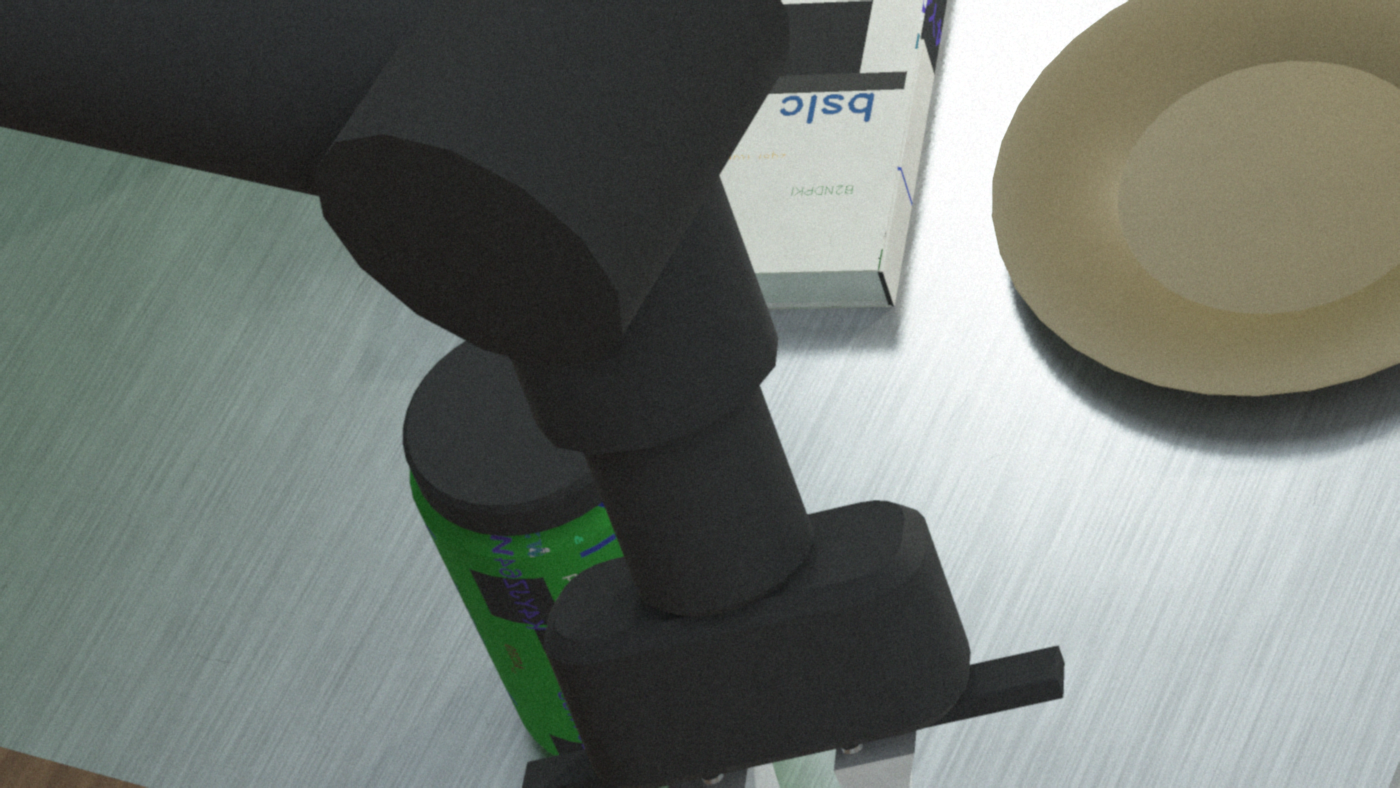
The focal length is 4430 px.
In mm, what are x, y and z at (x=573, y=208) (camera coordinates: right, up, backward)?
(-26, 38, -916)

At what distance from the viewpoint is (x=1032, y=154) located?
152.2 cm

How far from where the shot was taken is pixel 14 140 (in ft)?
5.465

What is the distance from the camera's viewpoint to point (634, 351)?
959mm

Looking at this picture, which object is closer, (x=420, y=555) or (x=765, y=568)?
(x=765, y=568)

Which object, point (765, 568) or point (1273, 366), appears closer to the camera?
point (765, 568)

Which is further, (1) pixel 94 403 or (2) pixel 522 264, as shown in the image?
(1) pixel 94 403

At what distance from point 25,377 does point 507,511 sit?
1.101 ft

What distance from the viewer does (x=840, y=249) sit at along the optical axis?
150.7cm

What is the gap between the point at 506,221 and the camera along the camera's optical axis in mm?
925

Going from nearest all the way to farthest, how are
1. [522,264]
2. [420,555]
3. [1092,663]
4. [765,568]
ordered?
[522,264] → [765,568] → [1092,663] → [420,555]

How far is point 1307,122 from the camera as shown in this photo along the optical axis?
4.965ft

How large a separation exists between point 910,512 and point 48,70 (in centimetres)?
22.0

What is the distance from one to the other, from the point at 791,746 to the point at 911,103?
0.558m

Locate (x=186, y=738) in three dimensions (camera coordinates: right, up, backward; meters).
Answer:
(-0.171, -0.115, -1.472)

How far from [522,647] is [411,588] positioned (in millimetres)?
128

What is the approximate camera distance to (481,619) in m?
1.371

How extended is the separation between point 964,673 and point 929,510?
1.438 ft

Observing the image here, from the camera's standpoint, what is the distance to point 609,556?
133.3 cm

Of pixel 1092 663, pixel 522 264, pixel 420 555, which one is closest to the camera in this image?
pixel 522 264

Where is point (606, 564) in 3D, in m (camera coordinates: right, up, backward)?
(-0.022, -0.040, -1.038)

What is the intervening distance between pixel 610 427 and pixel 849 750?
10.5cm

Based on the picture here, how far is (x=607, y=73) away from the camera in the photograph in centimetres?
92.7
